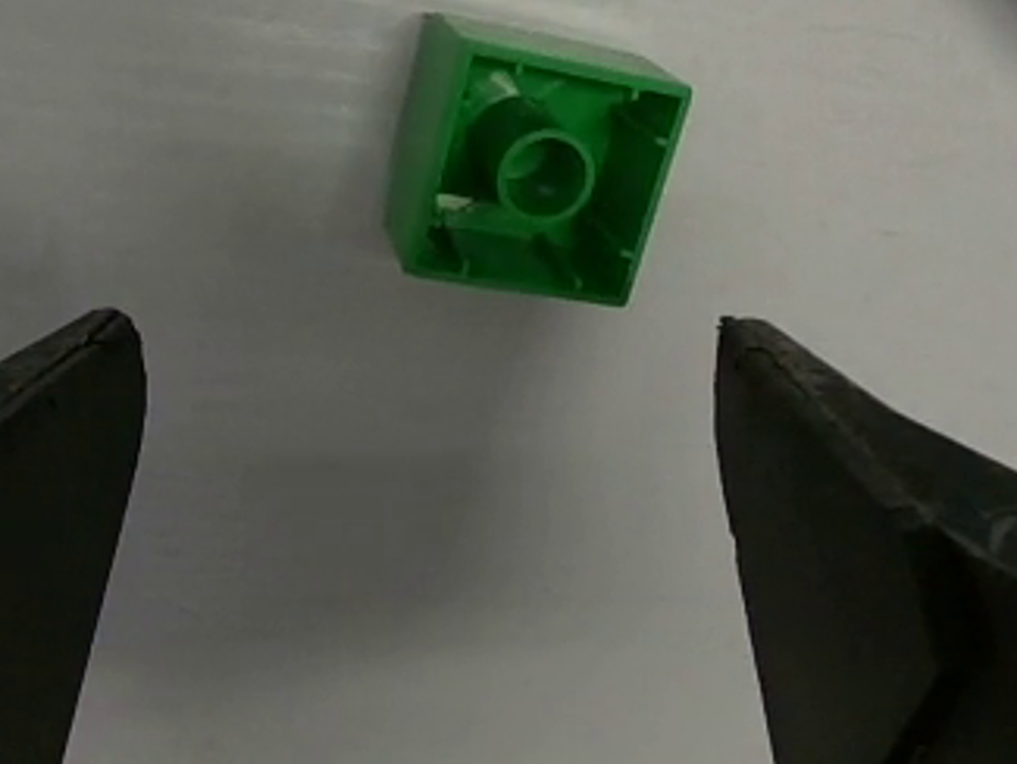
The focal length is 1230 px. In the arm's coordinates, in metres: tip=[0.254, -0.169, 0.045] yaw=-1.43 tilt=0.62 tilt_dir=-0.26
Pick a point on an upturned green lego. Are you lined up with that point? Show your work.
Upturned green lego: pixel (539, 158)
Spot straight below the gripper: (370, 248)
Offset right in the image ≈ 0.020 m
Offset up in the image ≈ 0.017 m
Image right, in the arm's axes = (cos(yaw), sin(yaw)) = (cos(-1.43), sin(-1.43)) = (0.140, -0.990)
Image up, in the arm's axes = (-sin(yaw), cos(yaw)) = (0.990, 0.140)
Move = offset right × image right + offset up × image up = 0.020 × (0.140, -0.990) + 0.017 × (0.990, 0.140) = (0.020, -0.017) m
New position = tip + move = (0.254, -0.169) + (0.020, -0.017) = (0.274, -0.186) m
Distance to move = √(0.020² + (-0.017)²) = 0.026 m
Lined up (within 0.02 m)? 0.026 ≥ 0.02, so no
